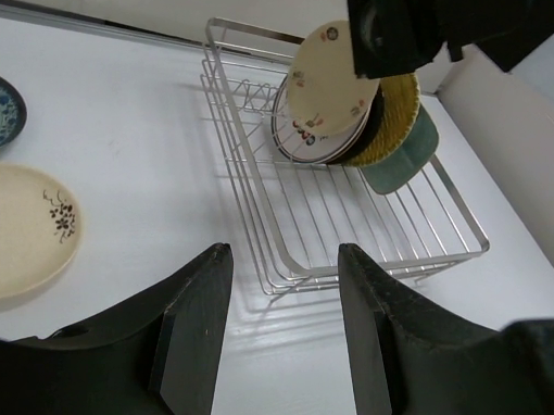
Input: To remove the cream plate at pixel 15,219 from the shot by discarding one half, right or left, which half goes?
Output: left
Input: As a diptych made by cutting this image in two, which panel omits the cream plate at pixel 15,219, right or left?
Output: right
